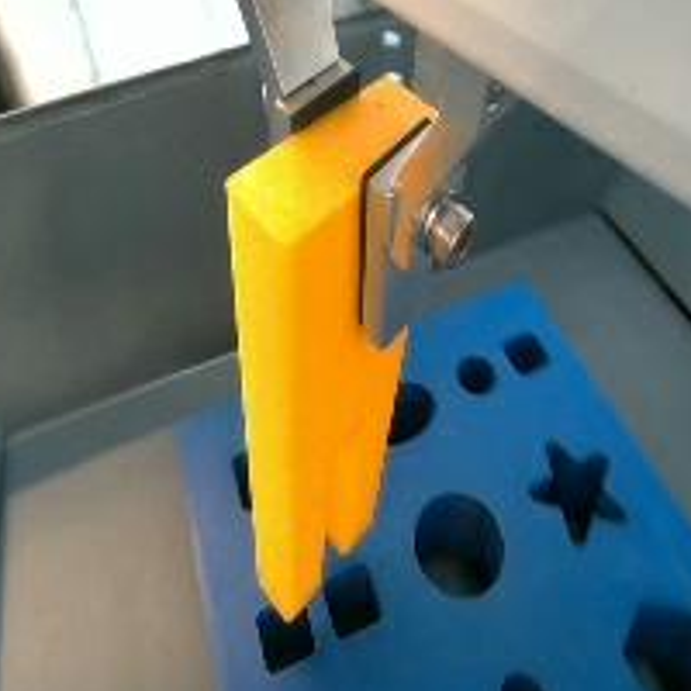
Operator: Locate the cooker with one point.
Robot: I can't answer that: there isn't a cooker in the photo.
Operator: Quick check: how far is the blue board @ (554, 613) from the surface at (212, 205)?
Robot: 0.268 m
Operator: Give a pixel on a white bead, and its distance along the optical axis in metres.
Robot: I'd need a view that shows the white bead, and this one doesn't.
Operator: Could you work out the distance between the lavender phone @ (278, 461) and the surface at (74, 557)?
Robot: This photo doesn't show any lavender phone.
